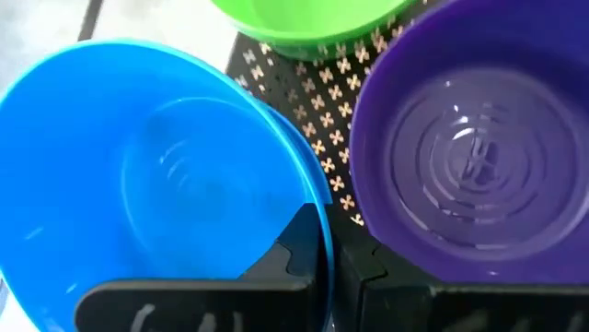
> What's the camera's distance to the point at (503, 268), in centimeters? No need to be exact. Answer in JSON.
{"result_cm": 14}
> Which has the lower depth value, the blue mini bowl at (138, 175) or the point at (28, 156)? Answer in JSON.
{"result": "point at (28, 156)"}
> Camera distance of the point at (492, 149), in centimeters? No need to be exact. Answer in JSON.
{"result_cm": 14}
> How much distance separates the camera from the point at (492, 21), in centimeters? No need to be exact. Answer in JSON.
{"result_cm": 12}
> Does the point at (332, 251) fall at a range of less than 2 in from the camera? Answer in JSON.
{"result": false}
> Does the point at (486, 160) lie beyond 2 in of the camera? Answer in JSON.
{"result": true}
